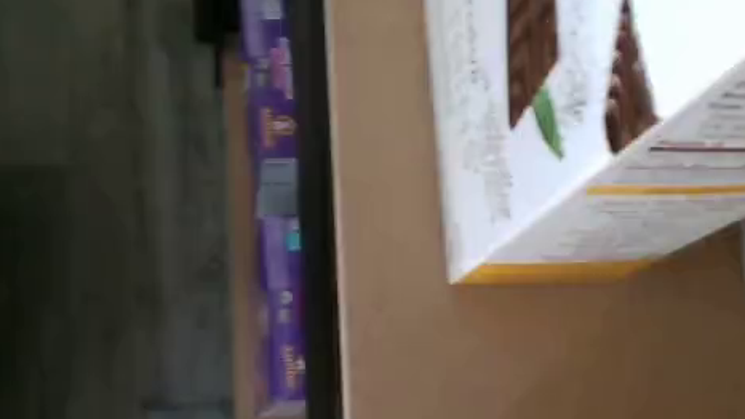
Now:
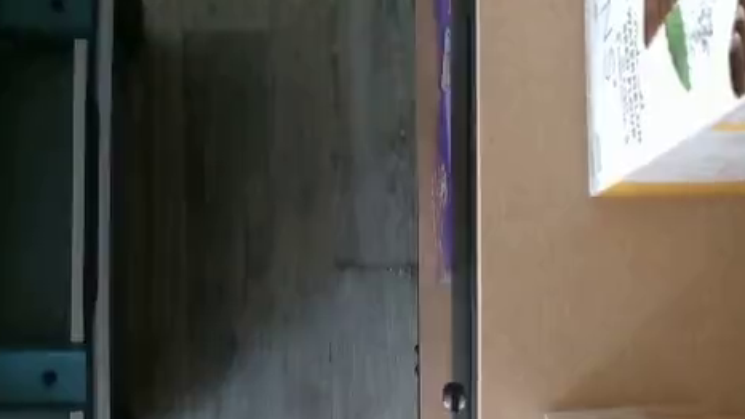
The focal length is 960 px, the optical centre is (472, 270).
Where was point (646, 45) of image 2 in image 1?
[511, 128]
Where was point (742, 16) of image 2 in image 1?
[617, 83]
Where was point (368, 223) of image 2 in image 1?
[177, 360]
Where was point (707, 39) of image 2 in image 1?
[579, 109]
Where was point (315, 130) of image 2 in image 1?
[119, 266]
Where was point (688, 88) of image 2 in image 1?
[560, 157]
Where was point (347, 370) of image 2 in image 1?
out of view
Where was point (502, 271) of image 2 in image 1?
[368, 359]
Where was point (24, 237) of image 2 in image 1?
out of view
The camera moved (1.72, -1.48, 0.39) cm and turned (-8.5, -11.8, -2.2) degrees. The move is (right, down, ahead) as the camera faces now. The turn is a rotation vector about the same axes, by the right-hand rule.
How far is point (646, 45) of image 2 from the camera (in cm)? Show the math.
Same point in image 1: (511, 128)
Lens distortion: small
Without the rotation = (511, 128) rotated by (8.5, 11.8, 2.2) degrees = (728, -24)
Disparity in x = 728 - 646 = 82 px
Pixels from centre = 728 - 472 = 256 px
Depth = (focal length × move right - pixels from centre × move ahead) / disparity = (960 × 1.72 - 256 × 0.39) / 82 = (1651.2 - 99.84) / 82 = 1551.36 / 82 = 18.9 cm
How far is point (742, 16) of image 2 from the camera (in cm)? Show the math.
Same point in image 1: (617, 83)
Lens distortion: small
Without the rotation = (617, 83) rotated by (8.5, 11.8, 2.2) degrees = (851, -76)
Disparity in x = 851 - 742 = 109 px
Pixels from centre = 851 - 472 = 379 px
Depth = (focal length × move right - pixels from centre × move ahead) / disparity = (960 × 1.72 - 379 × 0.39) / 109 = (1651.2 - 147.81) / 109 = 1503.39 / 109 = 13.8 cm
